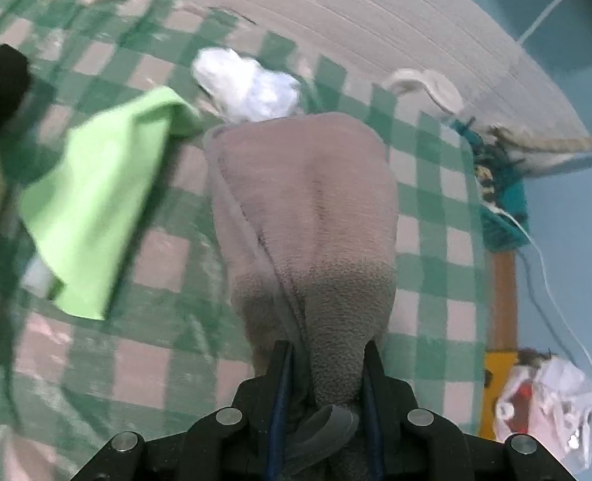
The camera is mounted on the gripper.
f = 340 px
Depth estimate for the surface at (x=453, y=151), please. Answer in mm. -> About 339 mm
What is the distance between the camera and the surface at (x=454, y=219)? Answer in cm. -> About 30.5 cm
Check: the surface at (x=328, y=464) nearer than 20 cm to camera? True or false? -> True
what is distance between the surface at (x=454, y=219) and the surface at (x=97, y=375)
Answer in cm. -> About 31.5 cm
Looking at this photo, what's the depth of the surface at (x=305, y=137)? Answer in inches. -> About 7.2 in
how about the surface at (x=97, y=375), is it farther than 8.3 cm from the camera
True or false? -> True
